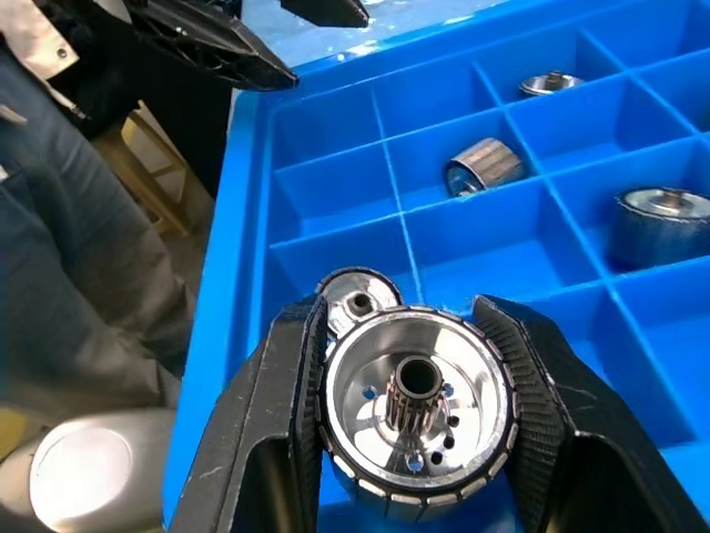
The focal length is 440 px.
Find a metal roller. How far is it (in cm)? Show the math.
Position in the image: (416, 416)
Opposite edges: (368, 320), (462, 499)
Size in the image = sqrt((462 - 368)^2 + (499 - 320)^2) = 202 px
Real size ≈ 3.5 cm
Depth = focal length * real size / size in the image = 440 * 3.5 / 202 = 7.6 cm
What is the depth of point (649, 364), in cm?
11.9
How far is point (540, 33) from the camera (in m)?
0.213
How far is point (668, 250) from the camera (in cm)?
15.2
